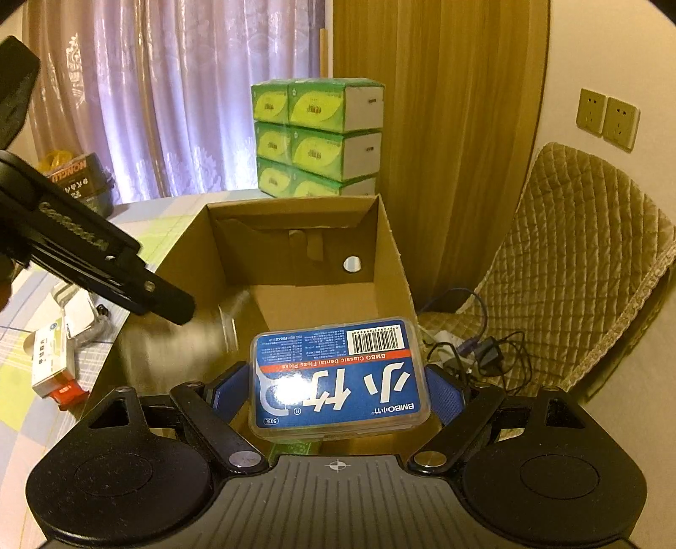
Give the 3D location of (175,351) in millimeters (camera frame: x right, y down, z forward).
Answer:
(-149, 56, 266)

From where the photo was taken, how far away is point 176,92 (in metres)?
1.163

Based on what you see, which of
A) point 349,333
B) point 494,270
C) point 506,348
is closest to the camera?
point 349,333

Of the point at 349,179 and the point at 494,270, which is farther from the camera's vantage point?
the point at 494,270

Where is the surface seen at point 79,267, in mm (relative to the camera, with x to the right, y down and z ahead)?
(-106, -10, 99)

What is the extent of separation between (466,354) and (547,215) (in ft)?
1.151

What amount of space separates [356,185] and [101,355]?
475 mm

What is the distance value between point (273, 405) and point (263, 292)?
0.312 metres

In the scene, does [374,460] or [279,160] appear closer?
[374,460]

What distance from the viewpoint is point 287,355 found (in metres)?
0.137

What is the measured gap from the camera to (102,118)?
1.137m

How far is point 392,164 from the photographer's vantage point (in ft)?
2.208

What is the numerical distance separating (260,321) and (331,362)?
269 millimetres

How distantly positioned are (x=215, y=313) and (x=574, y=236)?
622 mm

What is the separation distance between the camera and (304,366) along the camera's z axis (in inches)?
5.27

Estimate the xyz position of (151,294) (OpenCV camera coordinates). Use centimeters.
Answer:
(-8.6, 0.1, 13.0)

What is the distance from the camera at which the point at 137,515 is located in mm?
35

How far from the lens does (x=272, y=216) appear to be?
365 millimetres

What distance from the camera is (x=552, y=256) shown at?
1.748 ft

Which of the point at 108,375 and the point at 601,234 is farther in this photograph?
the point at 601,234

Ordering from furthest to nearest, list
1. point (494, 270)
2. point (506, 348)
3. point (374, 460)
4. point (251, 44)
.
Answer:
point (251, 44), point (494, 270), point (506, 348), point (374, 460)

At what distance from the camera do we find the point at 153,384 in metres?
0.220

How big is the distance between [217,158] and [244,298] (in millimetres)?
1335
